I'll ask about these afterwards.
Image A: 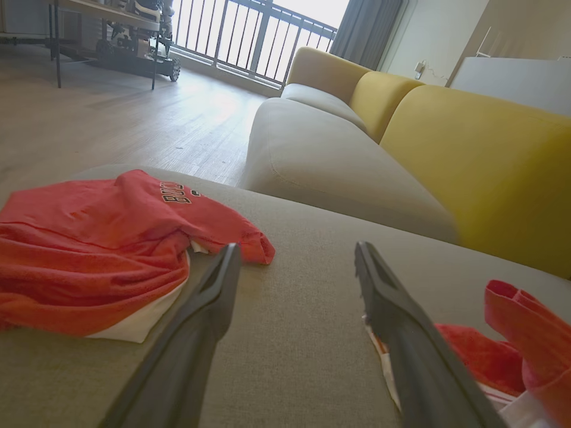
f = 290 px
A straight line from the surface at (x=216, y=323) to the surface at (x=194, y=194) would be 24cm long.
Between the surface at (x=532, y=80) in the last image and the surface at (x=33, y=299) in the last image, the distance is 157cm.
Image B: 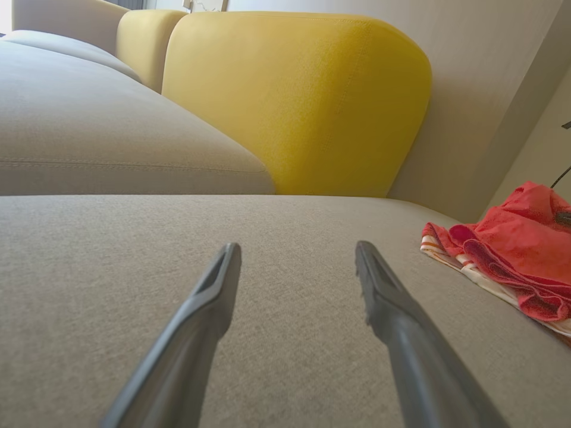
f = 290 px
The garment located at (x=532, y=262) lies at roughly 26cm from the camera.
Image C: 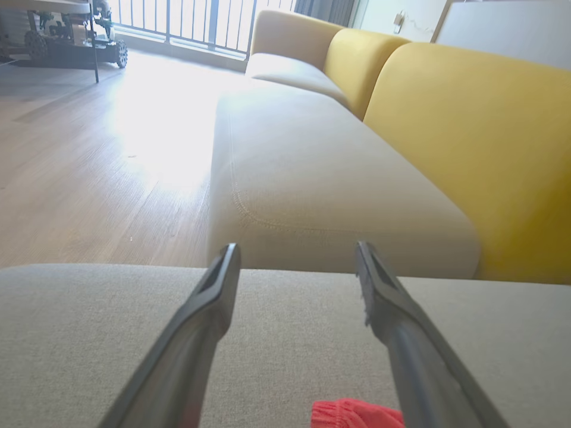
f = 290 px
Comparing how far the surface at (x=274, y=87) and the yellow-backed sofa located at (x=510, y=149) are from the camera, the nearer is the yellow-backed sofa located at (x=510, y=149).
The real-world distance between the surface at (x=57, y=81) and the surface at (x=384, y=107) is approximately 182cm.
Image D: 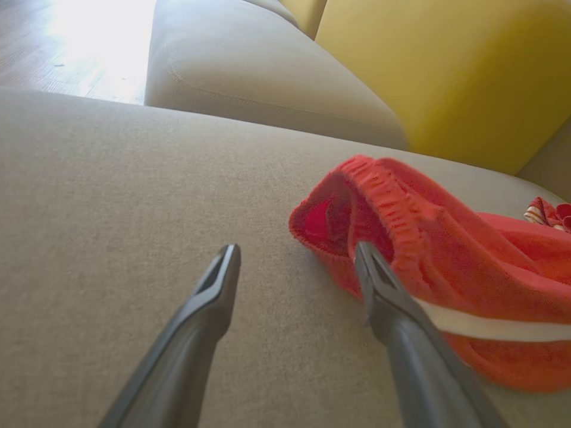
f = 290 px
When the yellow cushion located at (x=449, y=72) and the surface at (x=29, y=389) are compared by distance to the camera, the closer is the surface at (x=29, y=389).
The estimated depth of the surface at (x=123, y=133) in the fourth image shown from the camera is 24cm.
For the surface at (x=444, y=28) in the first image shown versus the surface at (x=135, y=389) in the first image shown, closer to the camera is the surface at (x=135, y=389) in the first image shown.
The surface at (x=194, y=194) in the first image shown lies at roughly 31cm from the camera.
